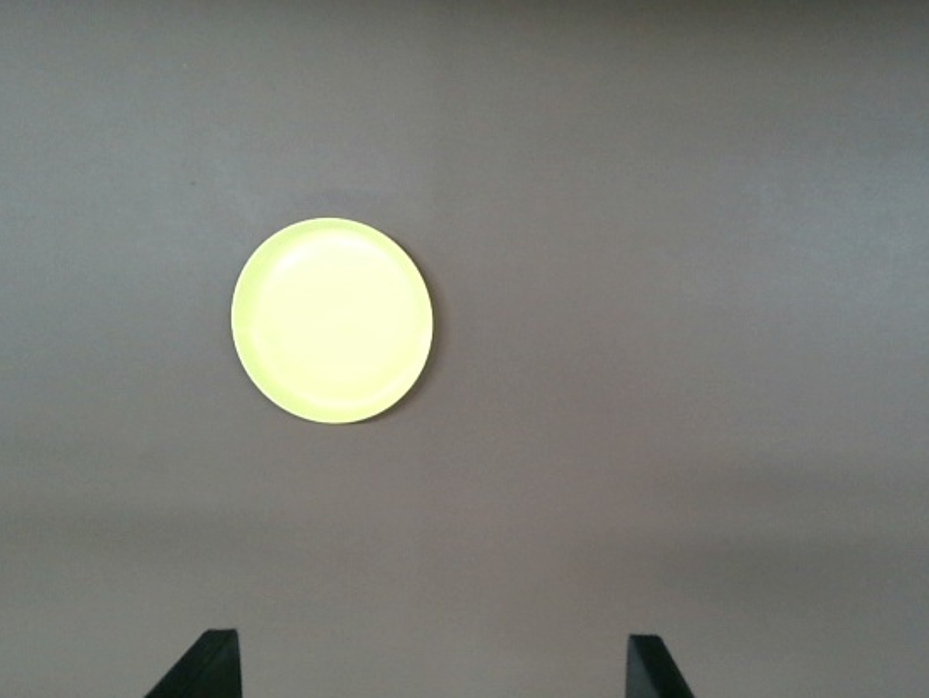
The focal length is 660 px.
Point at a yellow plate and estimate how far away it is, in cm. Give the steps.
Position in the image: (330, 310)
Opposite edges: (259, 248), (404, 393)
Apparent size = √((404 − 259)² + (393 − 248)²) = 205 px
Actual size ≈ 18.5 cm
Depth = focal length × actual size / apparent size = 660 × 18.5 / 205 = 59.6 cm
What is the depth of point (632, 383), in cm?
61.3
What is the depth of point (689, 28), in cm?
56.4
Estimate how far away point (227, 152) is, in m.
0.595
